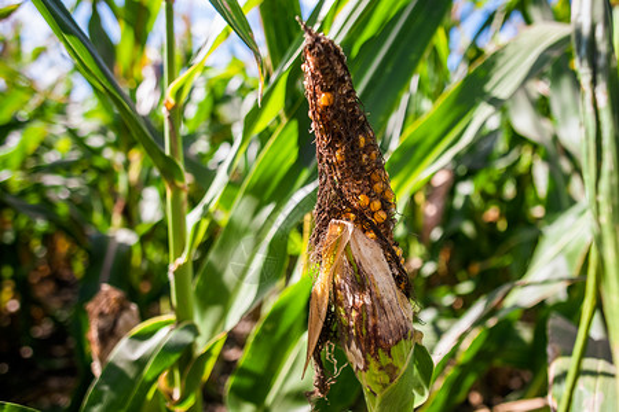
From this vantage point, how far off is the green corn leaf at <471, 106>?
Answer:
19.6 inches
